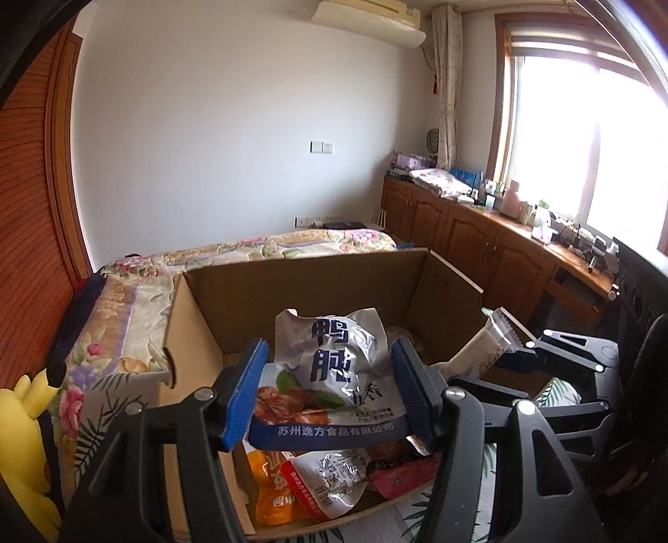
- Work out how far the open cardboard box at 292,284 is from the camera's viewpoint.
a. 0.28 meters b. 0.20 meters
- a.
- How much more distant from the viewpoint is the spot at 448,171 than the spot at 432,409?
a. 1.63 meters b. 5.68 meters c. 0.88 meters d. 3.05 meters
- a.
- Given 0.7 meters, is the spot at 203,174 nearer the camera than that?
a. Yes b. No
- b.
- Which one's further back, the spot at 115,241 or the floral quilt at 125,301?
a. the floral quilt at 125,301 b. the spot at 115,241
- b.
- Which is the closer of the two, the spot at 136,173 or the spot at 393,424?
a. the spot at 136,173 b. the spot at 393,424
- b.
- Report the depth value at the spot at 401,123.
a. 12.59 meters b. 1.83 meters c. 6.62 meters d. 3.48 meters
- b.
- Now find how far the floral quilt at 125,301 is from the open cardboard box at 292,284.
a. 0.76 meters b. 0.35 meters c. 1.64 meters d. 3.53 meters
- a.
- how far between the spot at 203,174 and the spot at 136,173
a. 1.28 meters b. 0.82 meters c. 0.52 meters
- c.
